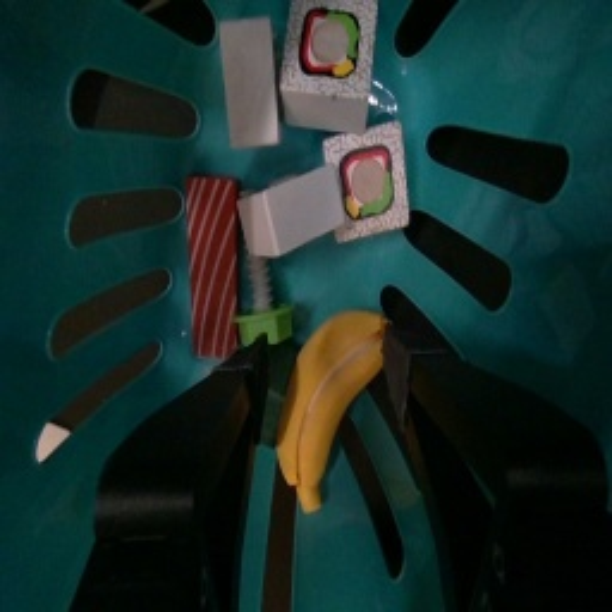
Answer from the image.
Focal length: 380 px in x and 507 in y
The distance between the lens and pixel (297, 261) is 21 centimeters.
The distance between the lens and pixel (562, 479) is 7 centimeters.
The distance between the lens and pixel (113, 479) is 7 centimeters.
